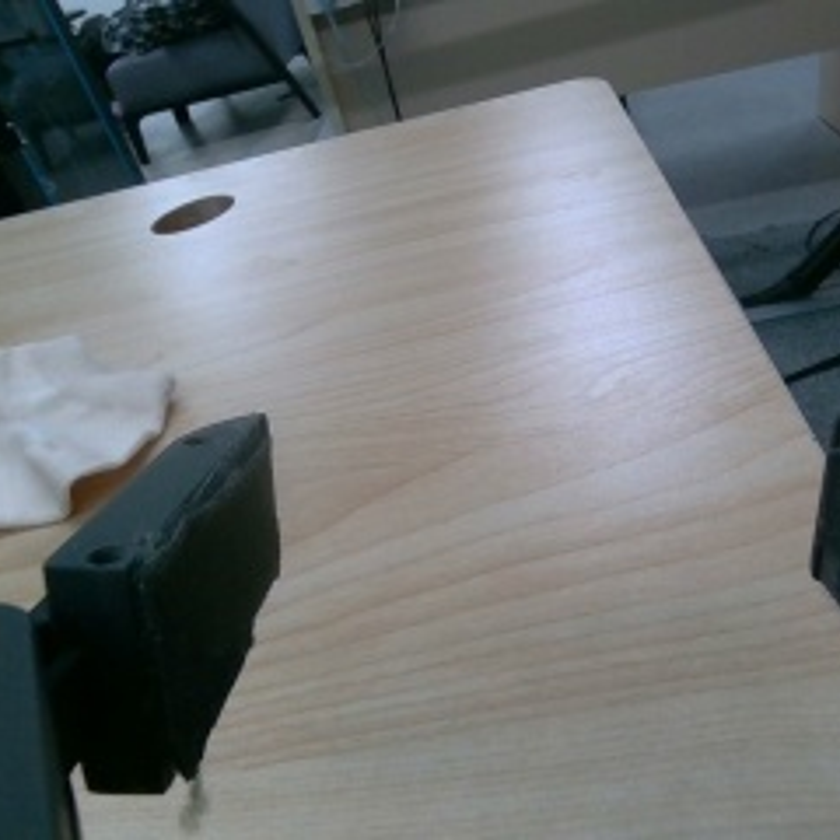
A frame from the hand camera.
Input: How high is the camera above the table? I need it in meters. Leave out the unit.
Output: 0.14
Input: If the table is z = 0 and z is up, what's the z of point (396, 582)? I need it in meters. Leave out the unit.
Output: 0.00
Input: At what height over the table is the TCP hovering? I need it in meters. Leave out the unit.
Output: 0.06
